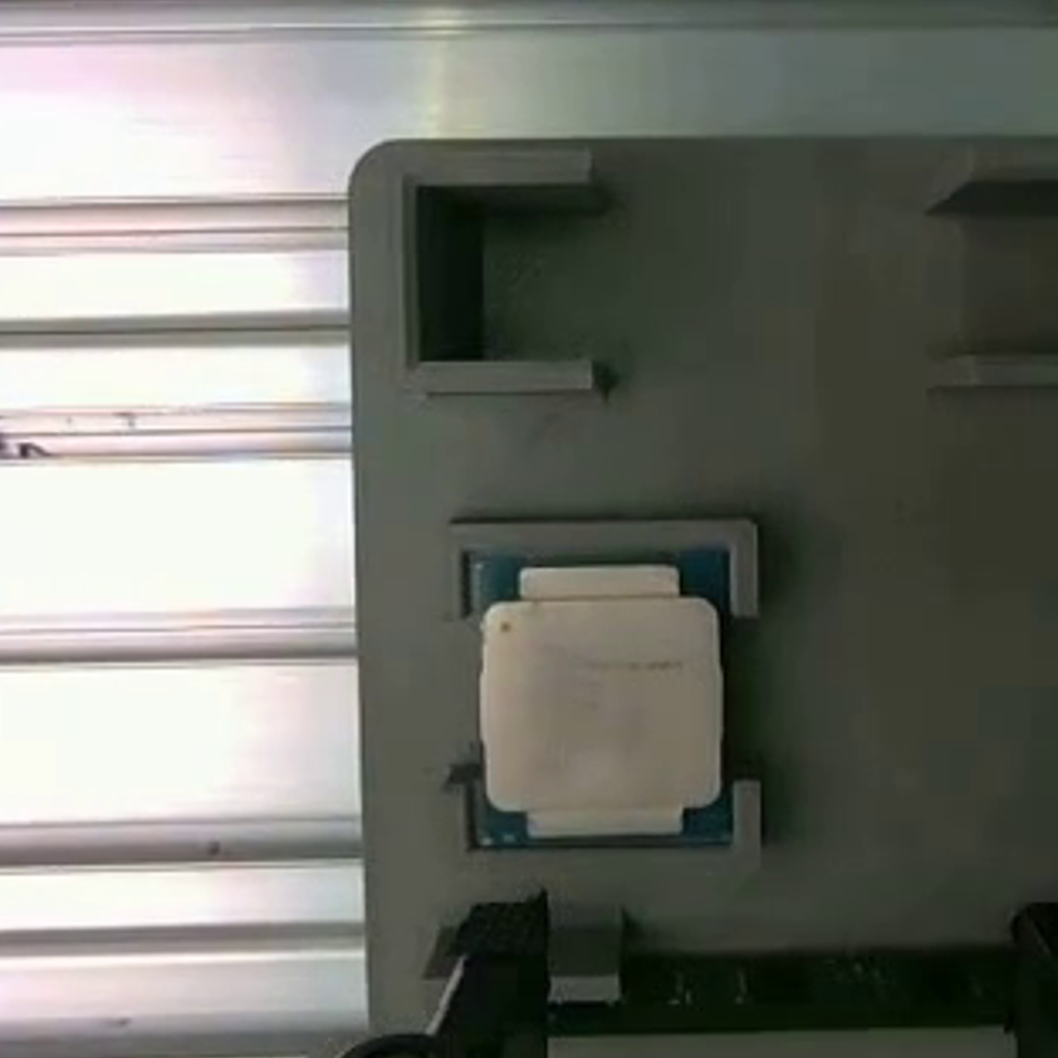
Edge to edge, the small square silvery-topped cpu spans 43 mm.
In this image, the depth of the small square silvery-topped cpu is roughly 239 mm.
